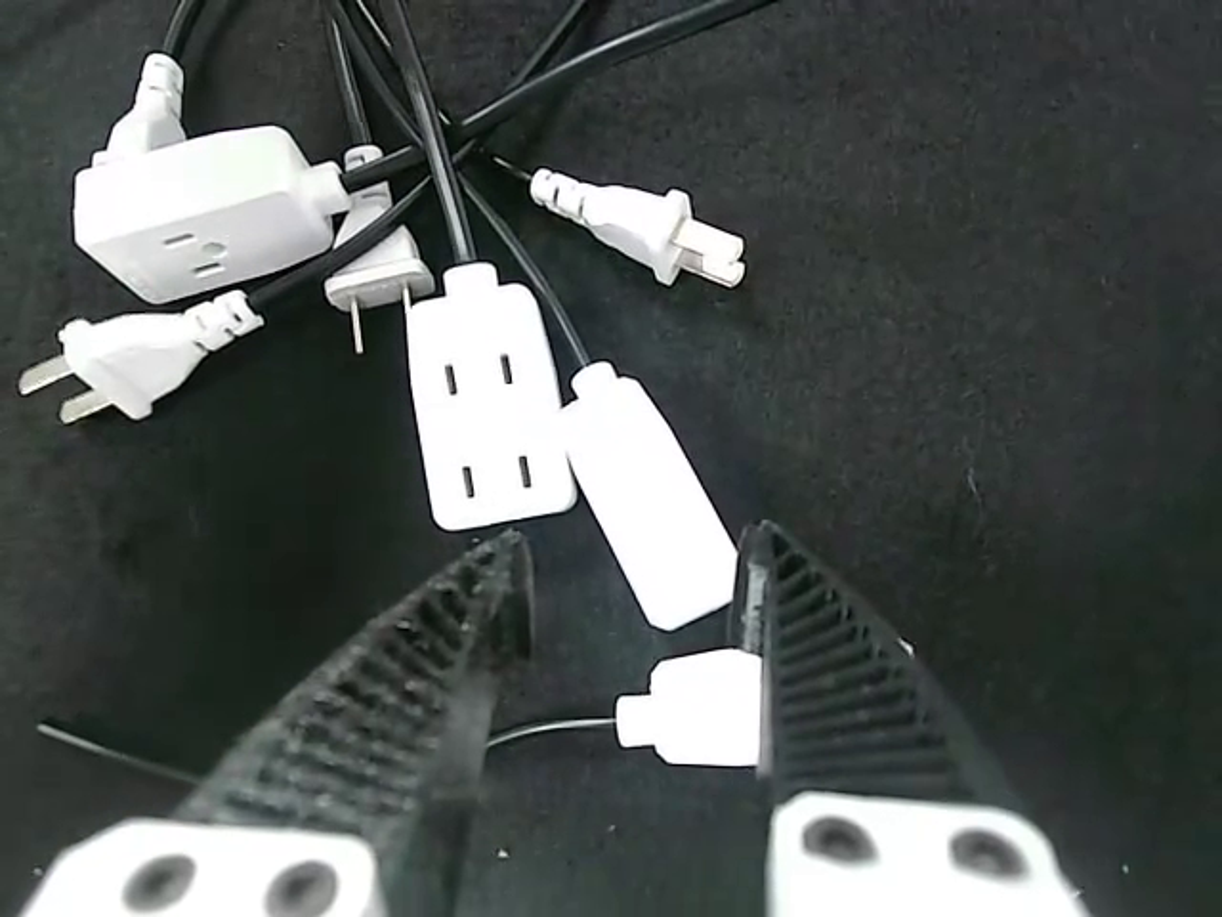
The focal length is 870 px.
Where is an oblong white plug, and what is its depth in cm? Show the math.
Position in the image: (650, 497)
Endpoints: (584, 371), (705, 613)
Size in the image = sqrt((705 - 584)**2 + (613 - 371)**2) = 271 px
True size ~ 5.5 cm
Distance = focal length * true size / size in the image = 870 * 5.5 / 271 = 17.7 cm
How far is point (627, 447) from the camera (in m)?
0.167
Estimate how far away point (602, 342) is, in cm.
19.9
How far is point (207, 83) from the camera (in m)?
0.221
